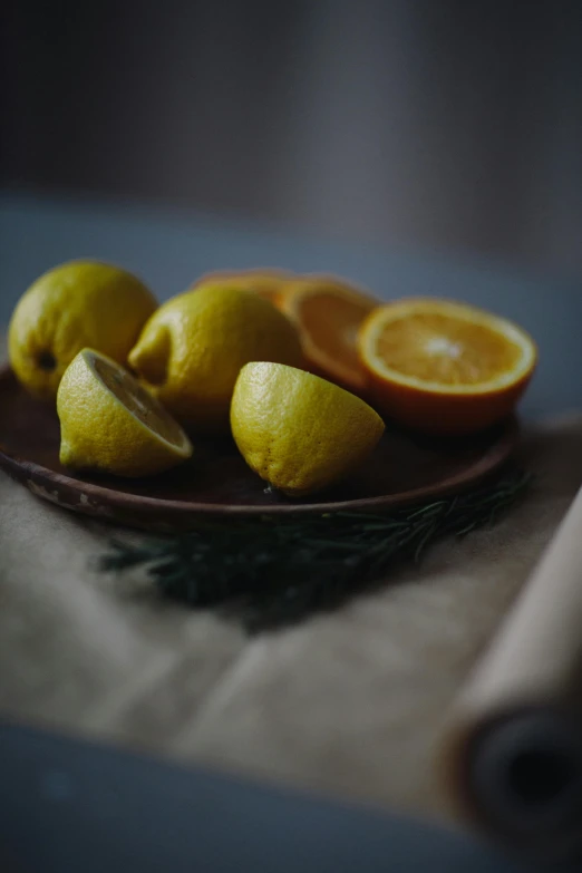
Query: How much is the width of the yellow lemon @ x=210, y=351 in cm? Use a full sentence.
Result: The real width of the yellow lemon @ x=210, y=351 is roughly 5.7 cm.
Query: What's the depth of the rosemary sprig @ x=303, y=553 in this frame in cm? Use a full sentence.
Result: Looking through the camera, the rosemary sprig @ x=303, y=553 is about 52.3 cm away.
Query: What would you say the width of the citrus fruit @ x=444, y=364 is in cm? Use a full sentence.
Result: For the citrus fruit @ x=444, y=364, the width is 7.7 cm.
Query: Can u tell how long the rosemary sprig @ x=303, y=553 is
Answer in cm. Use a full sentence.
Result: The true length of the rosemary sprig @ x=303, y=553, not its pixel size, is 15.6 cm.
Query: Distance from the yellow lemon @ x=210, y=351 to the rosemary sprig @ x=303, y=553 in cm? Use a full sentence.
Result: The real-world distance between the rosemary sprig @ x=303, y=553 and the yellow lemon @ x=210, y=351 is approximately 11.5 cm.
